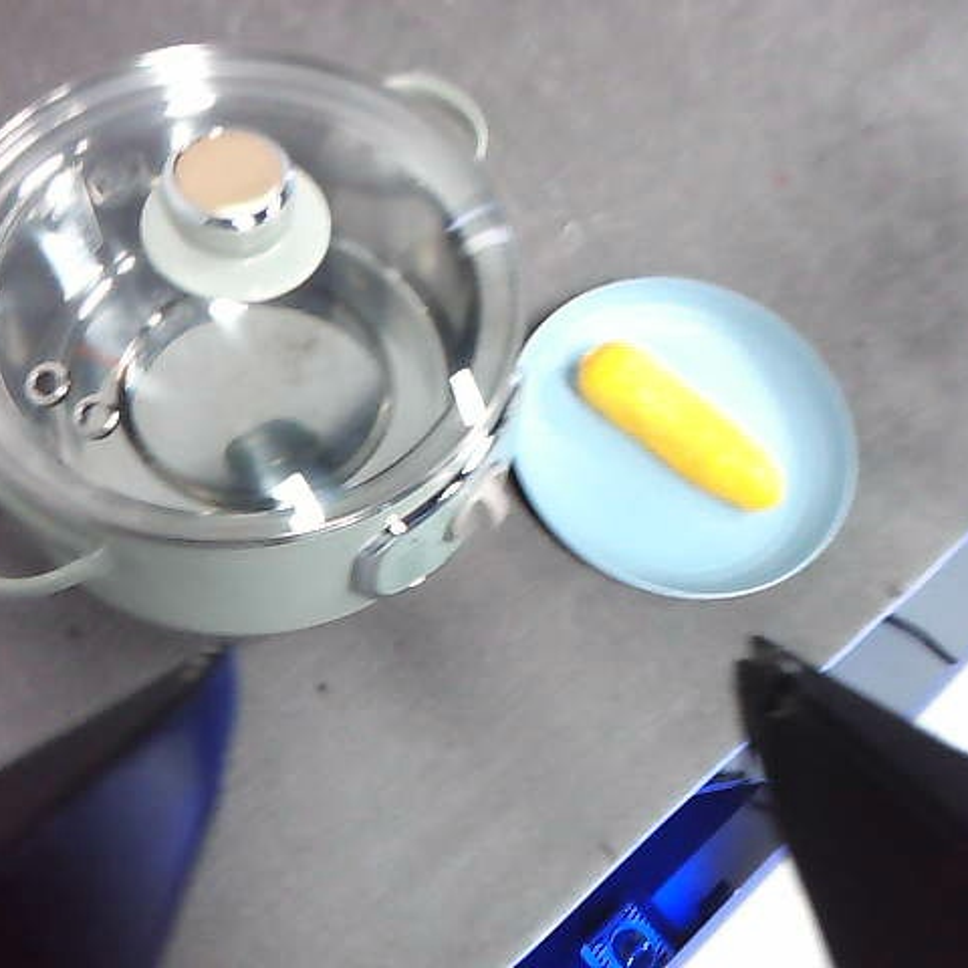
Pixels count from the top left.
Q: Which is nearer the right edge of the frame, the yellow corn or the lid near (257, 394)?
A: the yellow corn
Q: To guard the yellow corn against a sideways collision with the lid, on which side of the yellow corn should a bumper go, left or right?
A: left
